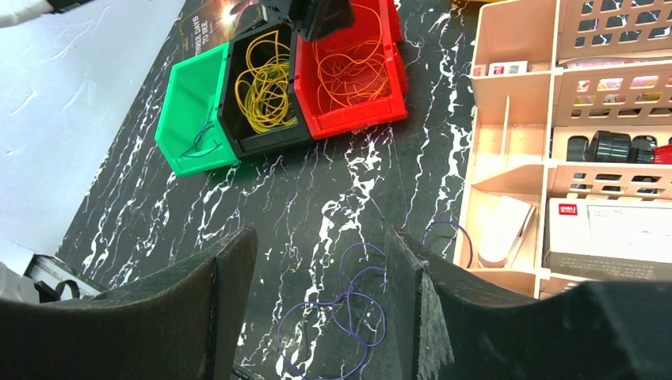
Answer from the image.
- remaining TCP advance to the black plastic bin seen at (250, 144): 26.8cm
- the black plastic bin left or right of hand: Left
- the peach plastic desk organiser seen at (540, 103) side relative to gripper (left/right): Right
- axial distance tip to the peach plastic desk organiser: 17.1cm
